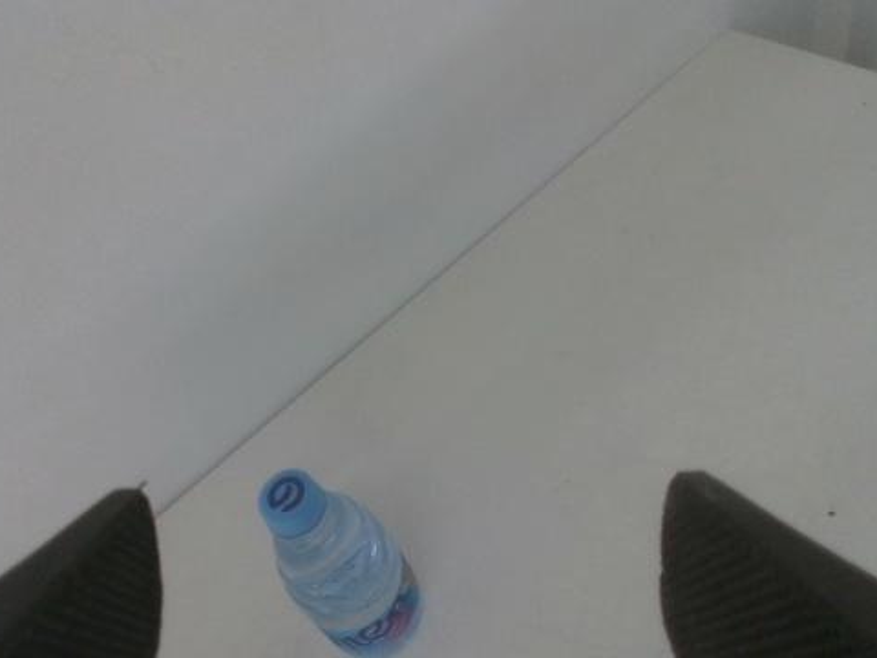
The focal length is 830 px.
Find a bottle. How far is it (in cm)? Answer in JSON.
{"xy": [335, 571], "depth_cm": 43.6}
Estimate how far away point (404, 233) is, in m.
0.657
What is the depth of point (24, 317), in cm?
48.6
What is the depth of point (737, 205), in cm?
66.0
